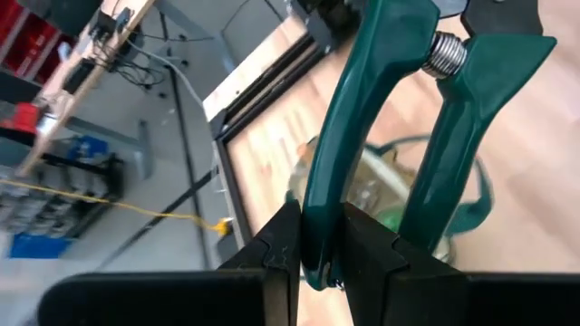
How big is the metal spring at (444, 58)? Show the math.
Physical span: about 1.2 cm
Endpoints: (437, 78), (454, 36)
Span in pixels = sqrt((454 - 437)^2 + (78 - 36)^2) = 45 px
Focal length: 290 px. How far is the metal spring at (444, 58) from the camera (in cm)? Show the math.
Depth = focal length * physical span / span in pixels = 290 * 1.2 / 45 = 7.7 cm
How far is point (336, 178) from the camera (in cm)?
8.8
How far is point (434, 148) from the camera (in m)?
0.089
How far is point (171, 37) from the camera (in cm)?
295.6
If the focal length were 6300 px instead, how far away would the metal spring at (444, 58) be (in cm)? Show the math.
Depth = focal length * physical span / span in pixels = 6300 * 1.2 / 45 = 168.0 cm
